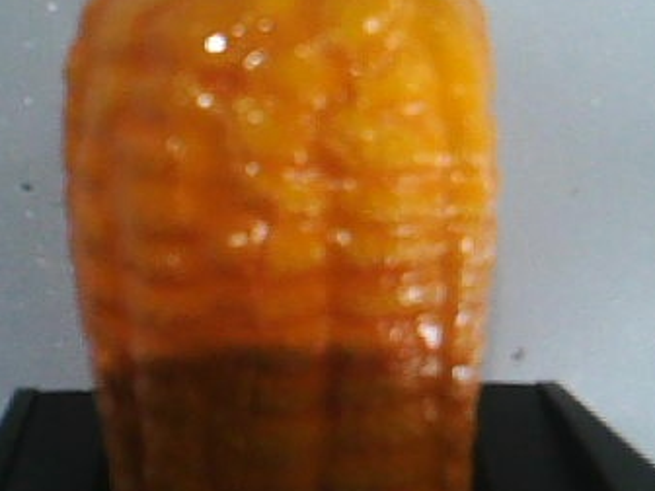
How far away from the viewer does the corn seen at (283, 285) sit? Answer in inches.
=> Approx. 3.3 in.
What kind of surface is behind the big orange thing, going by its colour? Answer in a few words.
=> a plain grey surface
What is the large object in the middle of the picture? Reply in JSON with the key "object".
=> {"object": "corn cob"}
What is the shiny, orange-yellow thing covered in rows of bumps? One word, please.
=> corn
